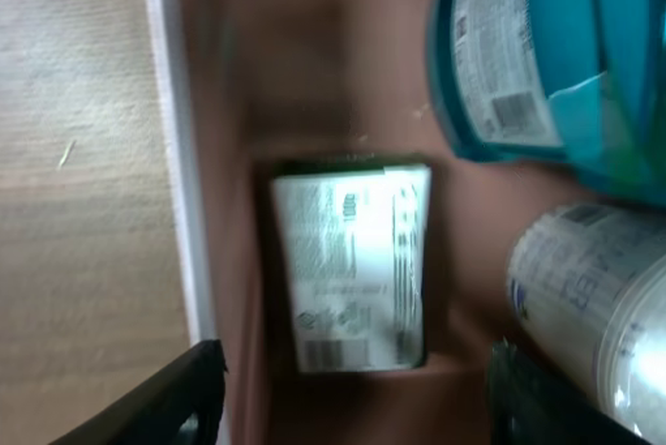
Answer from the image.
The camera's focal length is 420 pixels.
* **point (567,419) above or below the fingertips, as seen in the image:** below
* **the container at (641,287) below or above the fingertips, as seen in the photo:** above
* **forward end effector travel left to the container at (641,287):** 1.0 inches
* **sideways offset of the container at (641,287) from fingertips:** 3.2 inches right
